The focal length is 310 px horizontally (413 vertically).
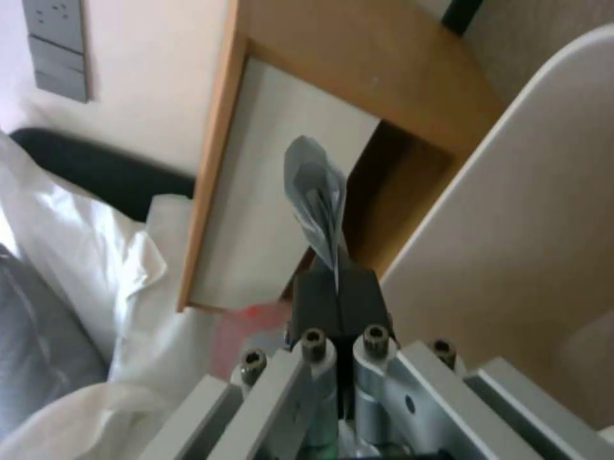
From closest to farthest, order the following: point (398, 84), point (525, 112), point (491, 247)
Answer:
point (525, 112) < point (491, 247) < point (398, 84)

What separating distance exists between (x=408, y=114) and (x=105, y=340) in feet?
2.23

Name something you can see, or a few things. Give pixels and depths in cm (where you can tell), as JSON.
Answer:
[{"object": "trash can", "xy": [512, 255], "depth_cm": 26.4}, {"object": "bag", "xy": [316, 199]}]

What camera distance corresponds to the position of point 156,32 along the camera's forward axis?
0.58 meters

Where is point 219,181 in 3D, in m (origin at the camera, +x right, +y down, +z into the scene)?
(-0.102, -0.042, 0.359)

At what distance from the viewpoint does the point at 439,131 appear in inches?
14.33

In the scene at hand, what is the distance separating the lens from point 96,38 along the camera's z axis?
22.63 inches

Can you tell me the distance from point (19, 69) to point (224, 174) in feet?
1.82

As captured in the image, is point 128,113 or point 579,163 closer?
point 579,163

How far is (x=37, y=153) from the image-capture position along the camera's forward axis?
0.66 metres

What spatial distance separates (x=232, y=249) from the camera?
0.44 meters

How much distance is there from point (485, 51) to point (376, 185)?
0.28 meters

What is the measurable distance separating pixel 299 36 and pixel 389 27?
204mm

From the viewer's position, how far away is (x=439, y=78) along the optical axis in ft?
1.47

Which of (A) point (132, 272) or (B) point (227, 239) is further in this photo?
(A) point (132, 272)

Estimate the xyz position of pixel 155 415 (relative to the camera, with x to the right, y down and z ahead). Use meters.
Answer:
(-0.219, 0.200, 0.444)

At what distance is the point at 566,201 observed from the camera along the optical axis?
23.1 centimetres

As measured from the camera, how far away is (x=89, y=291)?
2.093 ft
